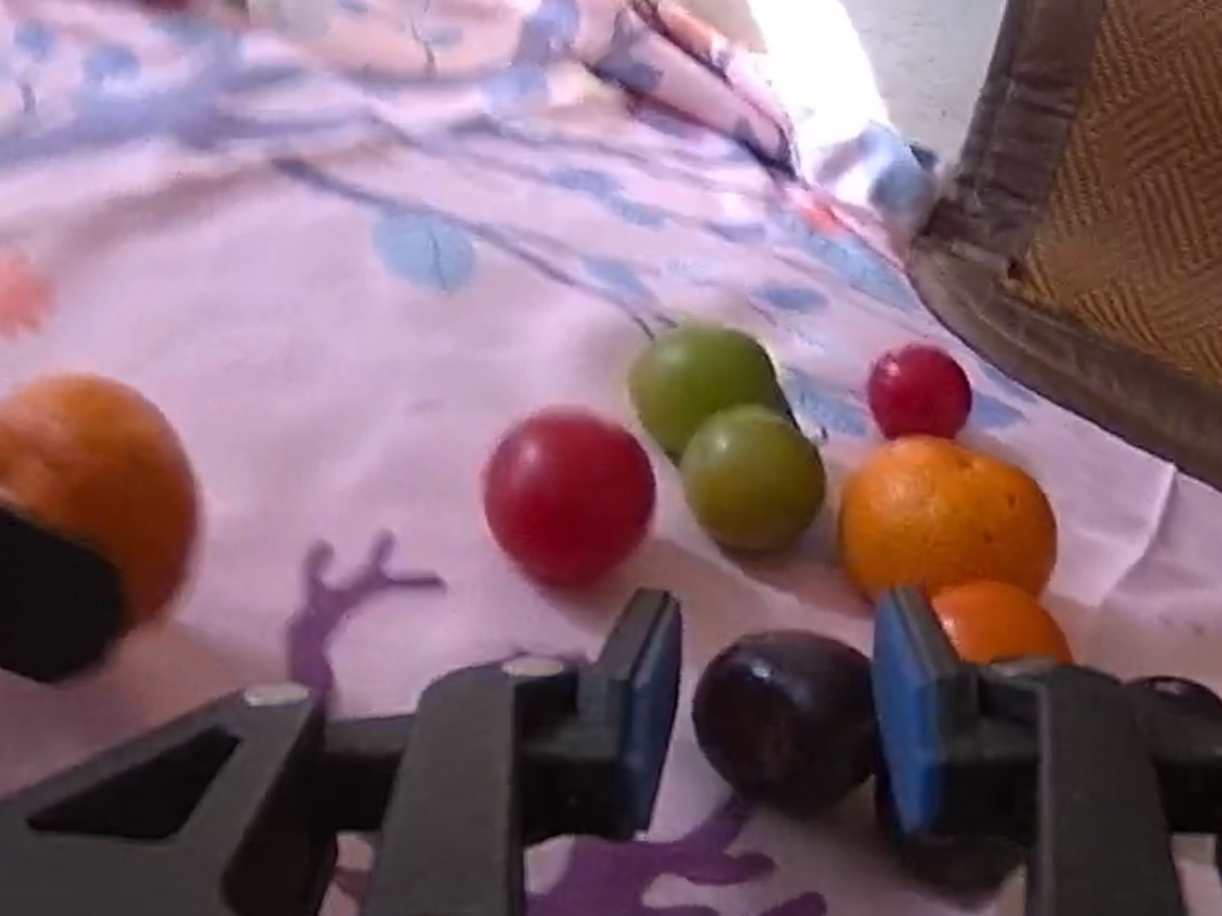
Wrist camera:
Shove the red tomato at pixel (568,493) away from the dark plum: does it go left or right in this picture?

left

If paper is unrolled rightward across the image from beyond both, which of the red tomato at pixel (568,493) or the dark plum vanishes under it second?

the dark plum

Looking from the bottom of the picture upward, is the large mandarin at pixel (945,516) seen later than the dark plum?

yes

Adding atmospheric haze in post, where far objects fade toward gray, which of the small red fruit at pixel (921,391) or the dark plum would keep more of its original color?

the dark plum

